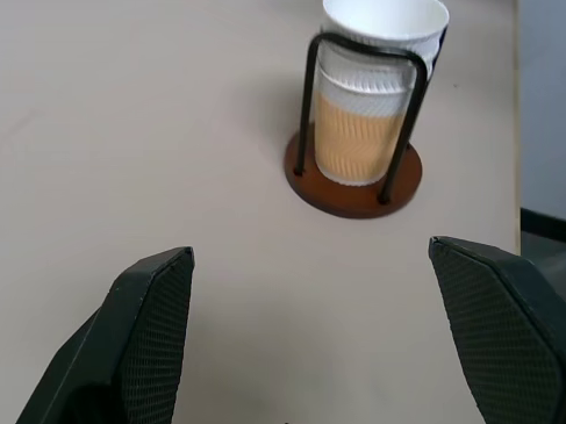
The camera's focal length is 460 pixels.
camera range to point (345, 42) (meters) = 0.244
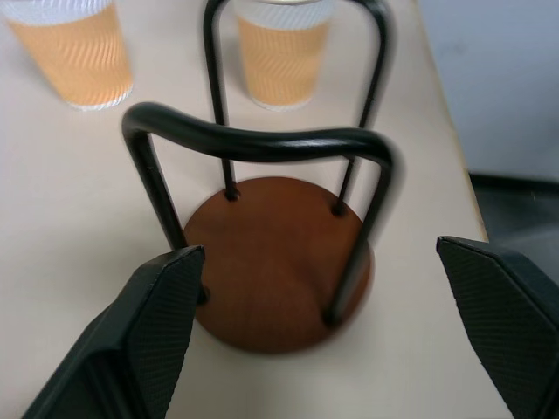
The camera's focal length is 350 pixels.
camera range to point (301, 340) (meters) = 0.166
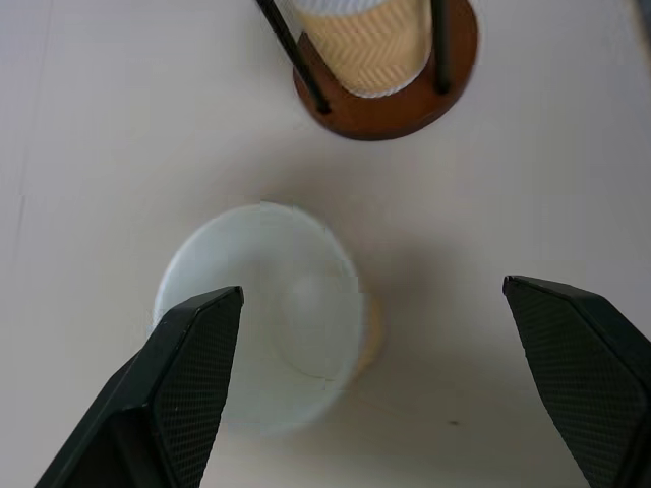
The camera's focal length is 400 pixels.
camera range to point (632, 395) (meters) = 0.060
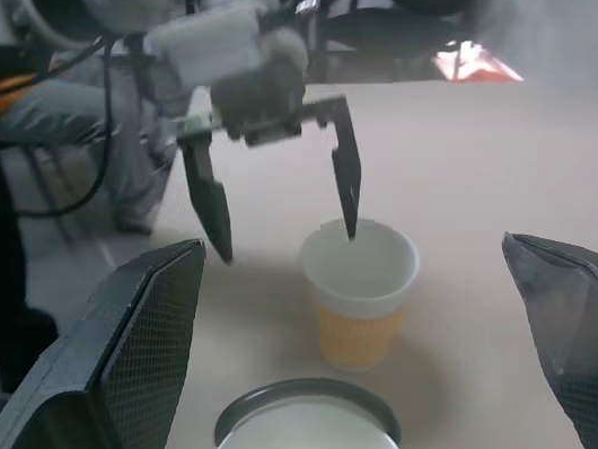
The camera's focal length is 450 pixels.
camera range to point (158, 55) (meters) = 0.179
